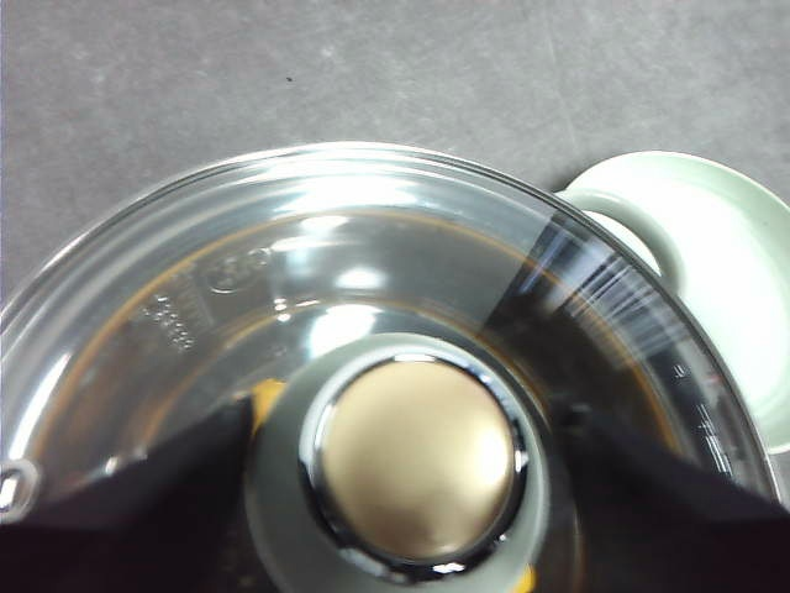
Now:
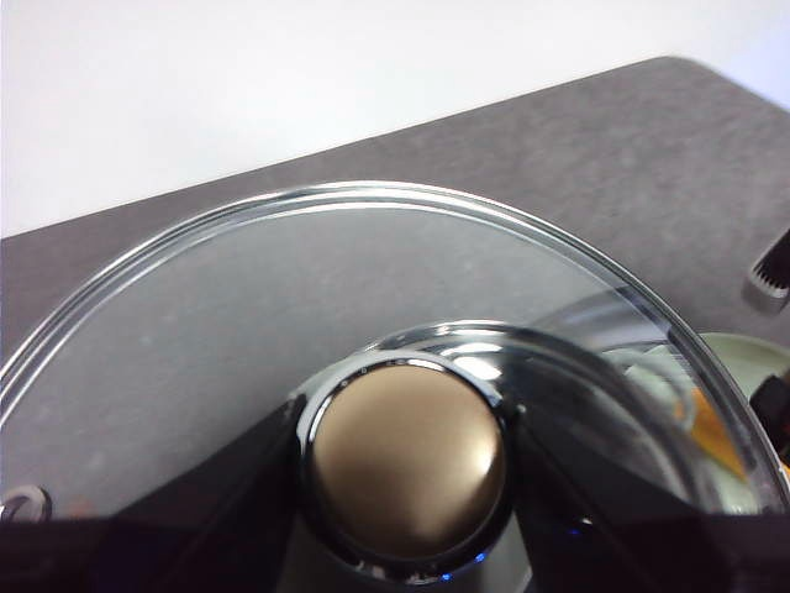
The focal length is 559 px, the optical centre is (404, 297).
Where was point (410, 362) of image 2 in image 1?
moved
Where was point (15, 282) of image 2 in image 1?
out of view
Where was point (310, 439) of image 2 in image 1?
moved
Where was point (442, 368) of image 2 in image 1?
moved
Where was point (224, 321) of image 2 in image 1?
out of view
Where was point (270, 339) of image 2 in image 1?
out of view
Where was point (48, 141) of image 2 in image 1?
out of view
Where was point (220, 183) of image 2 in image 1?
out of view
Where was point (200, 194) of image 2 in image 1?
out of view
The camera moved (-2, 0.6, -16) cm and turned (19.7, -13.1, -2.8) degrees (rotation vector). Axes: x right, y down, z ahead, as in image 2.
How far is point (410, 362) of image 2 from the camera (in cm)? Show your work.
Match in image 1: it moved, so can't triangulate
Estimated depth: about 11.5 cm
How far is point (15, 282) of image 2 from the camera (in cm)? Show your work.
Match in image 1: out of view, so can't triangulate
Estimated depth: about 61.6 cm
